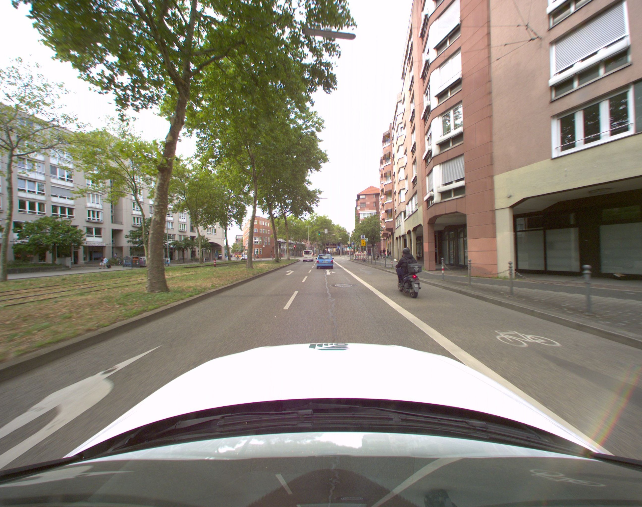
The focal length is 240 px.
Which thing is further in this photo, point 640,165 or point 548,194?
point 548,194

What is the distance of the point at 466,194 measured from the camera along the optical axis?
39.7 feet

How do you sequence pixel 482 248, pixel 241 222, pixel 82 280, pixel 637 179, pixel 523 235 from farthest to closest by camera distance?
pixel 241 222 > pixel 82 280 > pixel 523 235 > pixel 482 248 > pixel 637 179

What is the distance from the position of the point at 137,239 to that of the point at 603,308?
193 ft

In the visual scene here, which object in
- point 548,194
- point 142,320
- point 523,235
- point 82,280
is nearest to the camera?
point 142,320

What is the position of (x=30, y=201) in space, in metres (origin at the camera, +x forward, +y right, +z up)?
(31.67, -38.92, 6.63)

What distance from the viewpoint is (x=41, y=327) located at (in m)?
4.34

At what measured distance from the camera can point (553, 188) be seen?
9.02 metres

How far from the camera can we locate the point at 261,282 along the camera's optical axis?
12.1 m

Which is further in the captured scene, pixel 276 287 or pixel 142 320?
pixel 276 287

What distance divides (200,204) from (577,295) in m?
39.5

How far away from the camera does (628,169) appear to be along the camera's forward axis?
7.34 m

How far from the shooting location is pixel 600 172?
7.89m

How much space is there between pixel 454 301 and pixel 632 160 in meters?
6.84

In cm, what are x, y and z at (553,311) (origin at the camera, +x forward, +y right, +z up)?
(544, 518, -132)

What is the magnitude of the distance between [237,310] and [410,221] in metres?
20.4

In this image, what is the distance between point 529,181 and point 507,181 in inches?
34.2

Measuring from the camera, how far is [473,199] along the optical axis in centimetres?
1176

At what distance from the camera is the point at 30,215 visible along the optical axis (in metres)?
31.5

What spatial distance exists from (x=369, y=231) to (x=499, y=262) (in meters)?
27.8

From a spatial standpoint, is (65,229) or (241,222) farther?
(241,222)

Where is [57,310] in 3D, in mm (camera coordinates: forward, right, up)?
(5933, -6614, -1413)

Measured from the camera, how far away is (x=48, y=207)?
33426 mm
